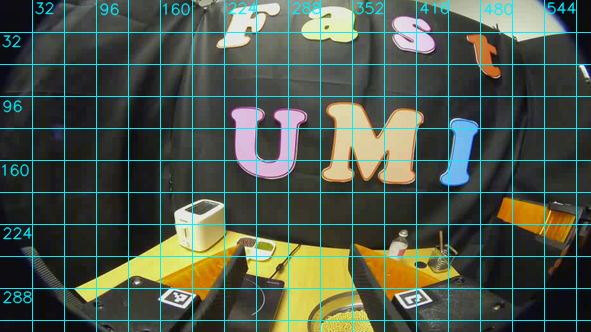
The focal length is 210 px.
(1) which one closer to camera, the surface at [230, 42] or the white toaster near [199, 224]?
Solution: Closer: the white toaster near [199, 224]
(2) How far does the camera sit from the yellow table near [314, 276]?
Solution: 0.597 m or so.
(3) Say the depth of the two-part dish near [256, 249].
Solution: Close to 0.724 m.
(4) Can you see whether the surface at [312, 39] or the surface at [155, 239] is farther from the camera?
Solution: The more distant is the surface at [155, 239].
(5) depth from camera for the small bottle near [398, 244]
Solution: About 0.572 m.
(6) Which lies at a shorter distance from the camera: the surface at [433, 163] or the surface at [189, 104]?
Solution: Pretty sure it's the surface at [433, 163].
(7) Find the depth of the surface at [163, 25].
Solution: Roughly 0.587 m from the viewpoint.
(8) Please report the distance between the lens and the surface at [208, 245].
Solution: Approximately 0.671 m.
